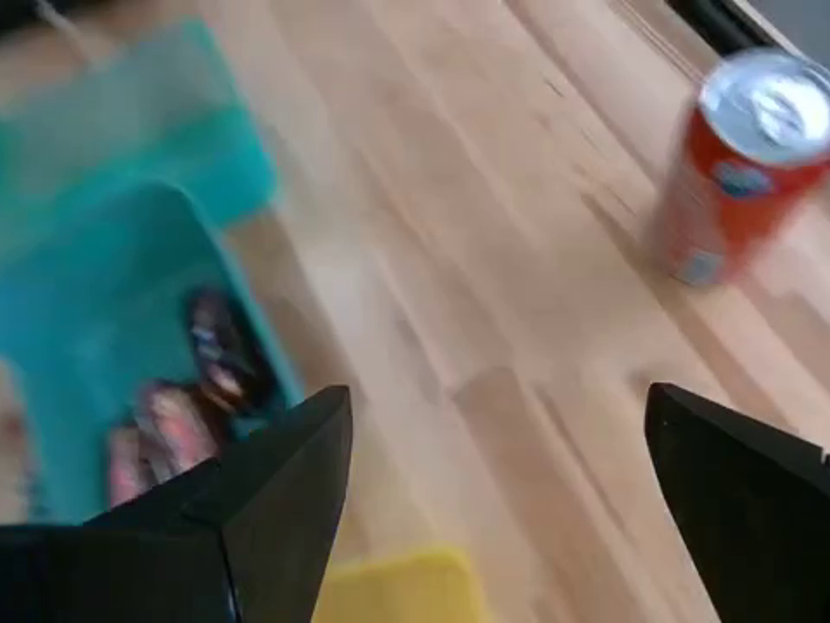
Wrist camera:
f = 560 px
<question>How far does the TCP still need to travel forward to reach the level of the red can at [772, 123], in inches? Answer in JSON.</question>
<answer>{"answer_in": 5.6}</answer>
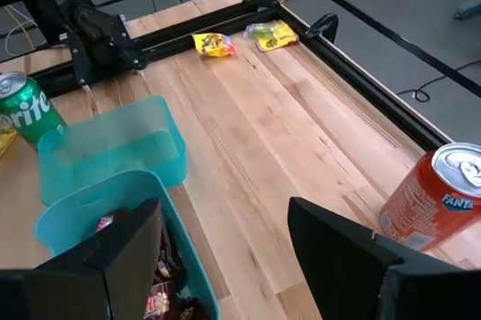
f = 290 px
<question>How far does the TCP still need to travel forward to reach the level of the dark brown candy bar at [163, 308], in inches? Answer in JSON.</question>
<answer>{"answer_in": 4.3}</answer>
